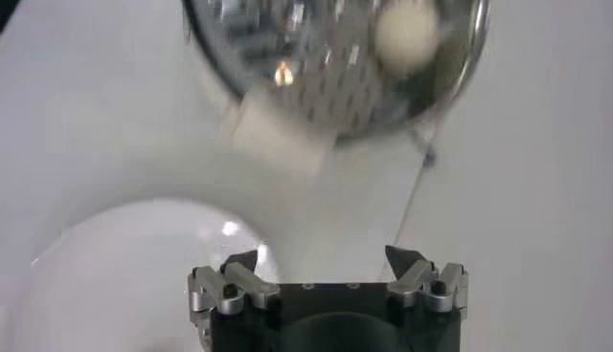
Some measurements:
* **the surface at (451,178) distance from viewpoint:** 528 mm
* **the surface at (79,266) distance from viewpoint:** 360 mm
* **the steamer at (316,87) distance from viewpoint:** 325 mm
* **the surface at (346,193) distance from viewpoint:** 515 mm
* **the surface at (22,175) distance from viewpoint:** 349 mm
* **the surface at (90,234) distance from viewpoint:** 358 mm
